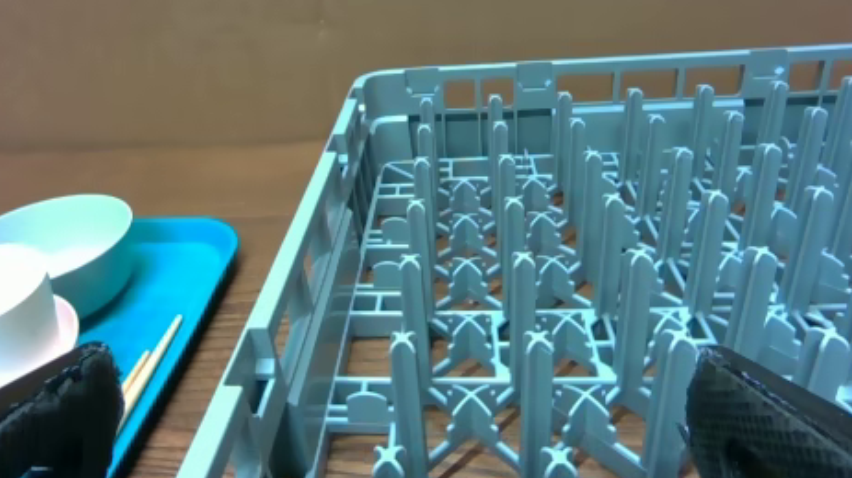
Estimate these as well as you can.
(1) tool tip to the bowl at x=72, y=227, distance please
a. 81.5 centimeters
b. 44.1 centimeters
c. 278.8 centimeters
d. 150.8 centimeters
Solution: b. 44.1 centimeters
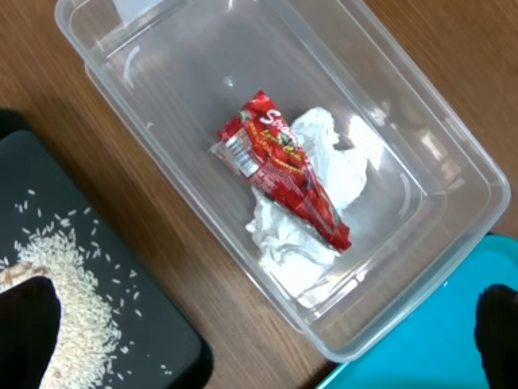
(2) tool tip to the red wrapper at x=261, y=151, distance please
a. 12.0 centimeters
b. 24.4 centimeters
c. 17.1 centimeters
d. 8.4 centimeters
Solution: b. 24.4 centimeters
